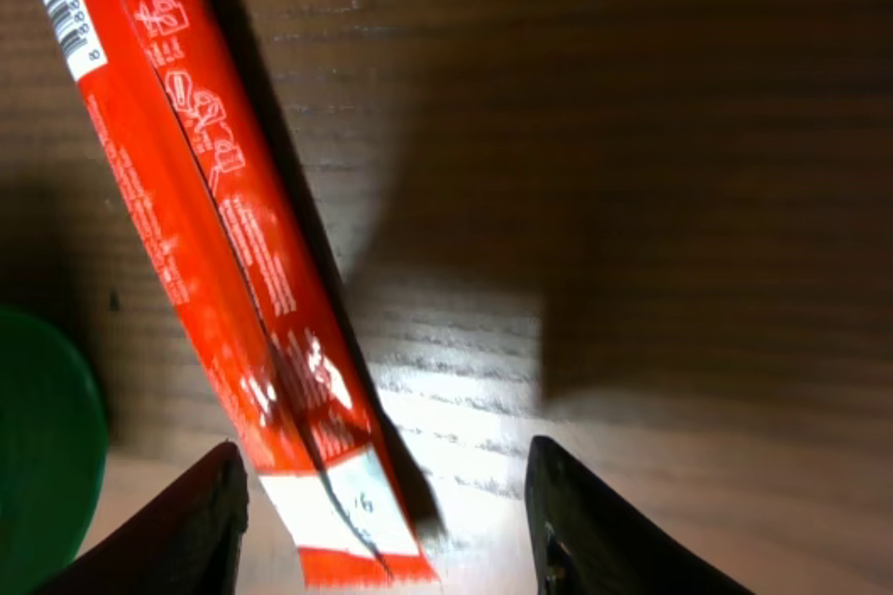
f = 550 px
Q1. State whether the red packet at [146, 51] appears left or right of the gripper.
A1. That's left.

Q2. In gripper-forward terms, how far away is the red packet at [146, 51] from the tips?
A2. 2.4 centimetres along the approach axis.

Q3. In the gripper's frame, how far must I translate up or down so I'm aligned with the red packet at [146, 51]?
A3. You'd move 6.9 centimetres up.

